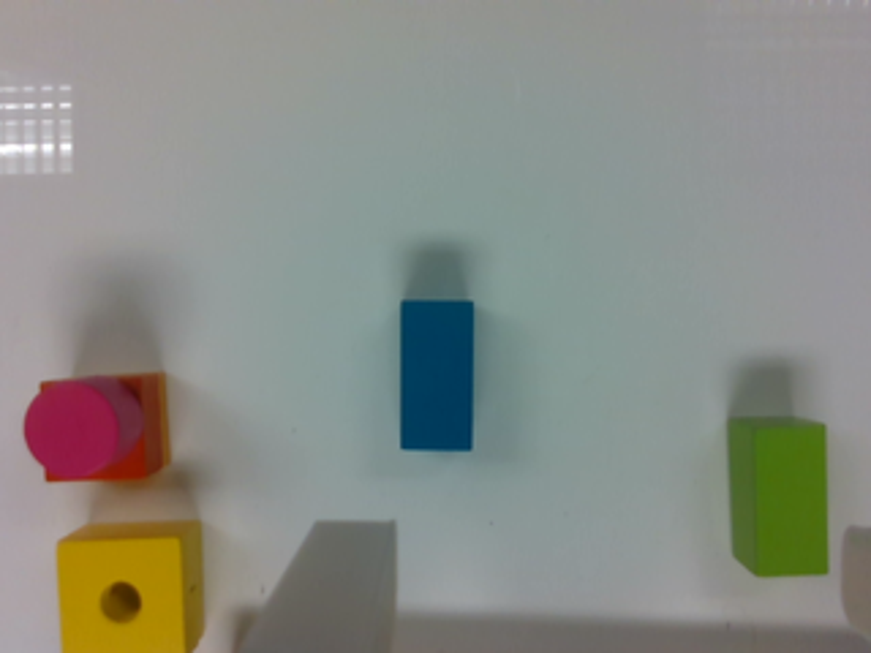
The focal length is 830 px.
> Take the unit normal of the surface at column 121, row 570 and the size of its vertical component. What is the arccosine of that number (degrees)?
2
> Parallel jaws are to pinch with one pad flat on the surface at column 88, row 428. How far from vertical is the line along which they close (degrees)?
3
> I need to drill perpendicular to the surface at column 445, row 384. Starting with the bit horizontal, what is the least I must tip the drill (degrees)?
89
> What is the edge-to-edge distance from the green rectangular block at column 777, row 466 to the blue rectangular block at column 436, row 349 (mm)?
108
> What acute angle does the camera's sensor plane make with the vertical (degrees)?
88
